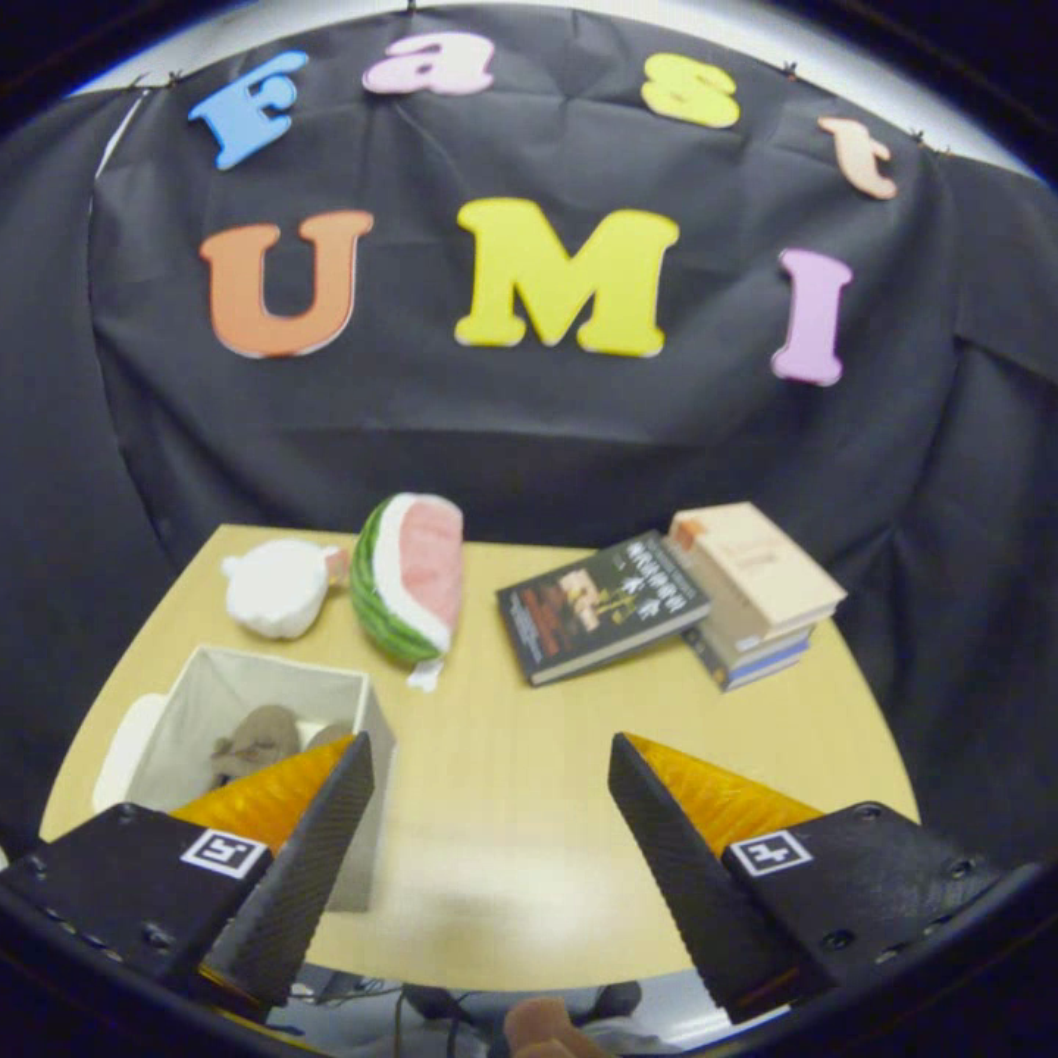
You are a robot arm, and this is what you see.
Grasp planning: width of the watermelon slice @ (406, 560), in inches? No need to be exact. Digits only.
6
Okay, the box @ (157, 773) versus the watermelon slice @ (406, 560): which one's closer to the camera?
box
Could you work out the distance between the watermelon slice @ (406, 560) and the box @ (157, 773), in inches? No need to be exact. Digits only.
17
